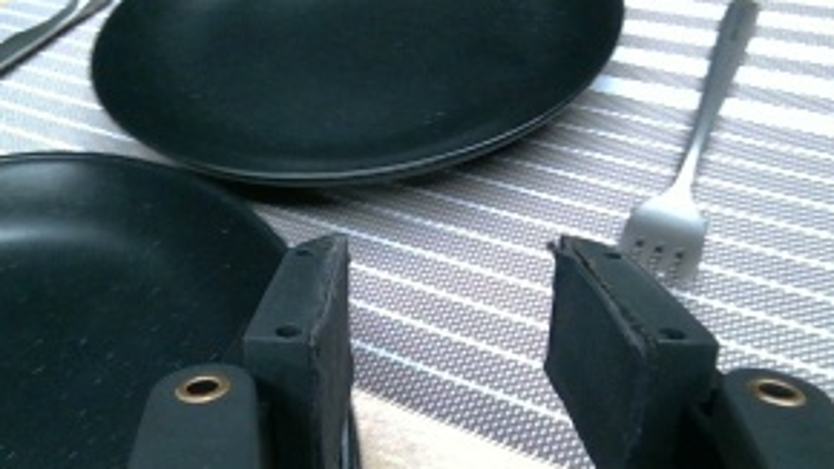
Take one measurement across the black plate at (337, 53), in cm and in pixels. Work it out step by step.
Physical size: about 19.8 cm
Edges: (93, 54), (608, 54)
Apparent size = 608 - 93 = 515 px
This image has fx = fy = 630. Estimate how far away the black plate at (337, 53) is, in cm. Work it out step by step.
Distance from the camera = focal length * physical size / apparent size = 630 * 19.8 / 515 = 24.2 cm
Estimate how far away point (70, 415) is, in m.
0.16
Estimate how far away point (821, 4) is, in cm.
27.0
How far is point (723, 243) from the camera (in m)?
0.19
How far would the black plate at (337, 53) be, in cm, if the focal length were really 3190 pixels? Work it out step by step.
Distance from the camera = focal length * physical size / apparent size = 3190 * 19.8 / 515 = 122.6 cm
